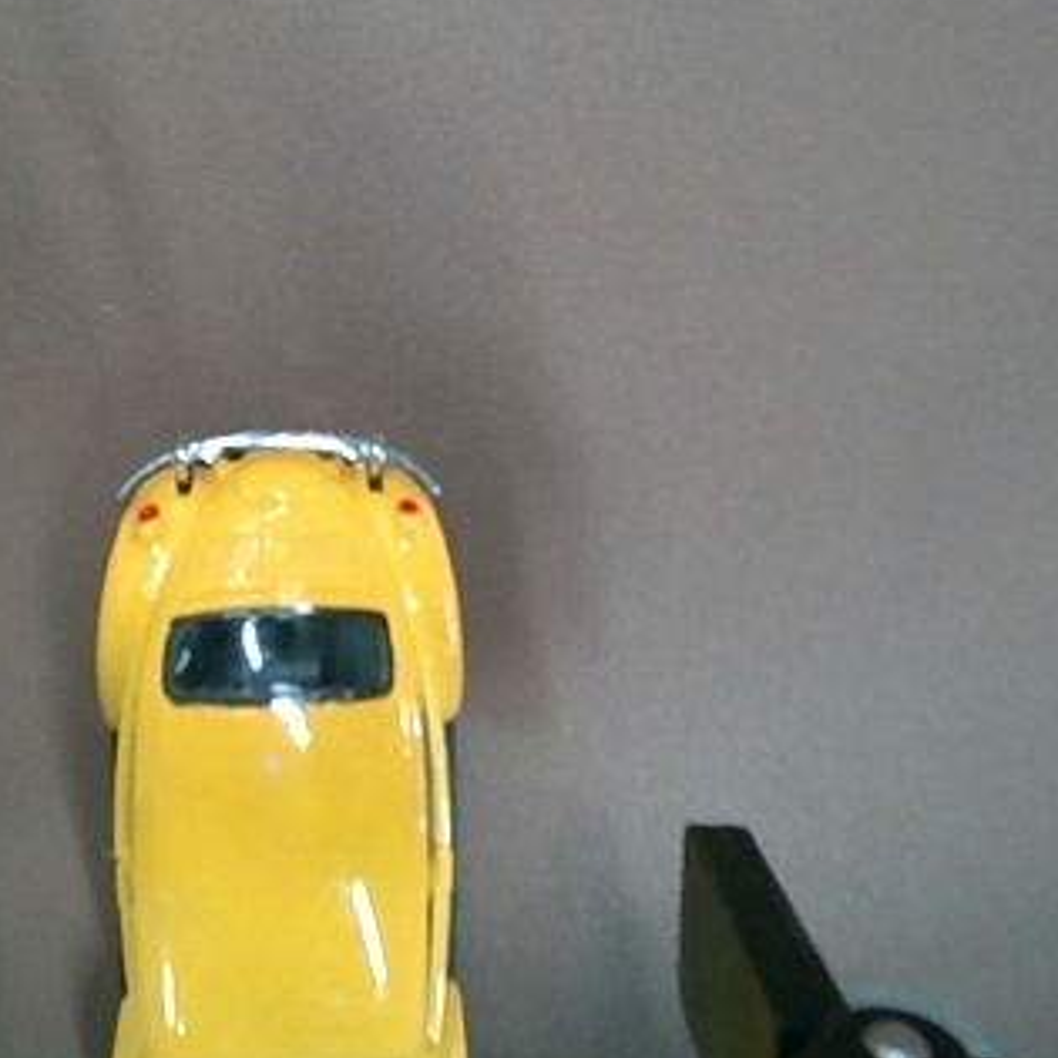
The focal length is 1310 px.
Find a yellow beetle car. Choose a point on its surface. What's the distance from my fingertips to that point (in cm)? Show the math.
Where the fingertips would meet: at (312, 855), depth ≈ 16.4 cm
Yellow beetle car: at (280, 636), depth ≈ 14.4 cm
Ahead = object depth − fingertip depth = 14.4 − 16.4 = -2.0 cm
Right of the fingertips ≈ -0.2 cm
Down from the fingertips ≈ -3.1 cm
Distance = √(ahead² + right² + down²) = √((-2.0)² + (-0.2)² + (-3.1)²) = 3.7 cm
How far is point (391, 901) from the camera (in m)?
0.145
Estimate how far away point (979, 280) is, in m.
0.182
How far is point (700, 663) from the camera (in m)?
0.184
